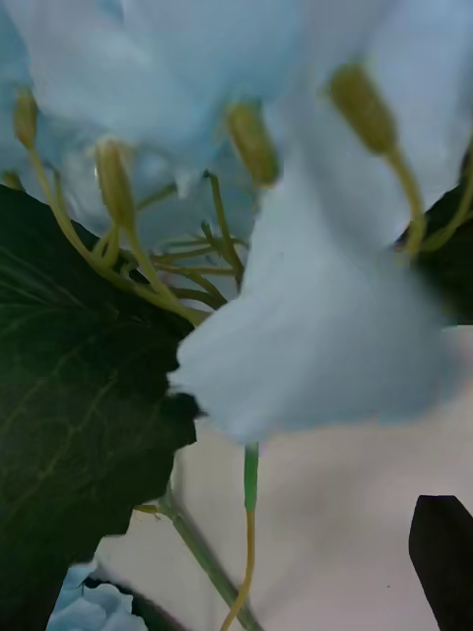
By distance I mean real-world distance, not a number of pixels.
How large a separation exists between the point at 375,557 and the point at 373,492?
1.16 inches

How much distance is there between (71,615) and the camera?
7.77 inches

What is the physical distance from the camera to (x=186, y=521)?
0.620ft

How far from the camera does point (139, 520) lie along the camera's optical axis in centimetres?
20.1

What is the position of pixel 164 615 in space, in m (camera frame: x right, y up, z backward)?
(-0.036, -0.161, -0.206)

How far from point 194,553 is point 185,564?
13 millimetres

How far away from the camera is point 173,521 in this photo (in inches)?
7.44

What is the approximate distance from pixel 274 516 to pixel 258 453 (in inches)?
1.19

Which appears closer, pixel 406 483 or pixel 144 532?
pixel 406 483

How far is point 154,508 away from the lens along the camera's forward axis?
0.19m

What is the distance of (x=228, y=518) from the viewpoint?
18.0cm

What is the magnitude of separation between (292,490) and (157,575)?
3.85 inches

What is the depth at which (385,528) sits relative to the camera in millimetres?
154

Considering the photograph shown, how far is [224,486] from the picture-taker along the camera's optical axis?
17.8 centimetres

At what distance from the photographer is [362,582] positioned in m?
0.16

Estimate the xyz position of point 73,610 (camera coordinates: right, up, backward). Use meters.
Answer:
(-0.082, -0.152, -0.198)

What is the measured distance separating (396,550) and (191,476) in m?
0.09

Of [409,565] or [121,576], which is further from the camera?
[121,576]

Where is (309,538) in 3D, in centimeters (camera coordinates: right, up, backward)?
(3.4, -9.6, -16.7)

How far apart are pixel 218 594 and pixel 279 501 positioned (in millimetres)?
67
